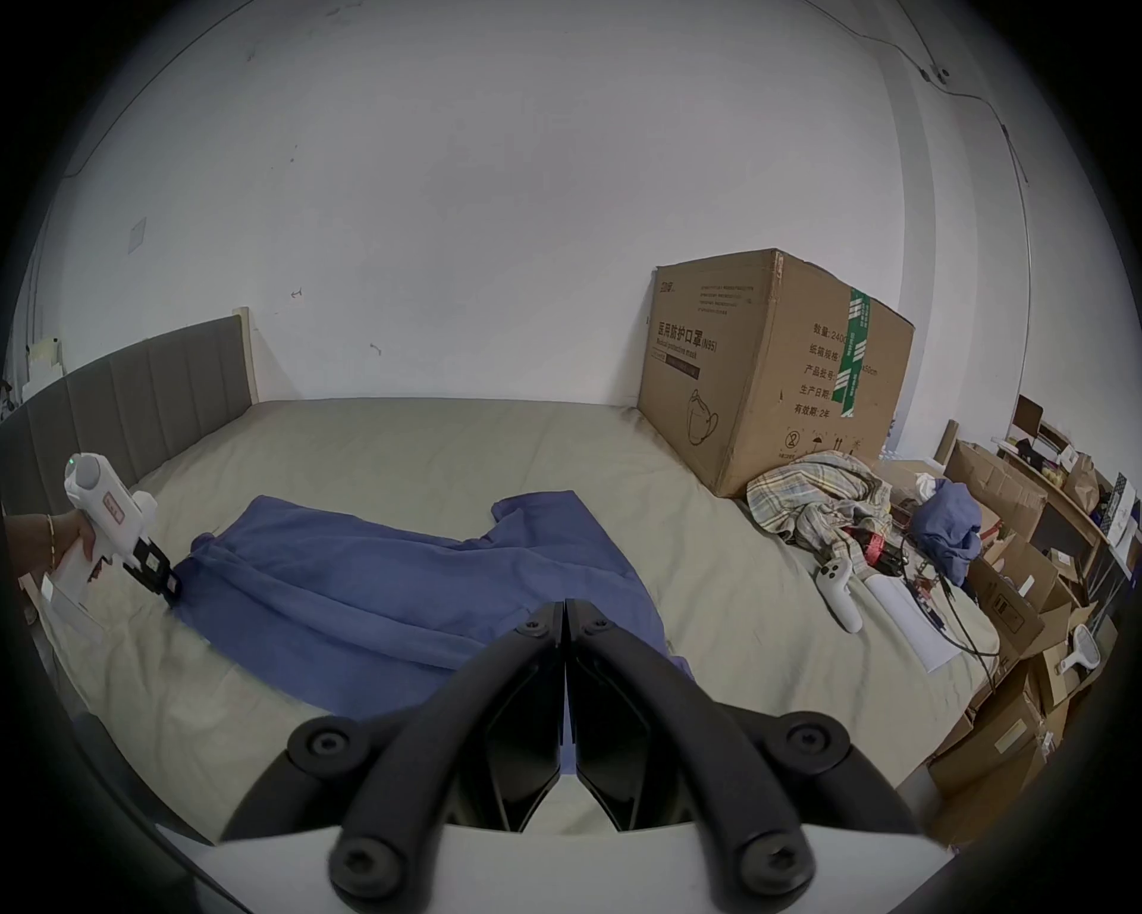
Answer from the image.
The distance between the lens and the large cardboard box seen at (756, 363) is 54 cm.
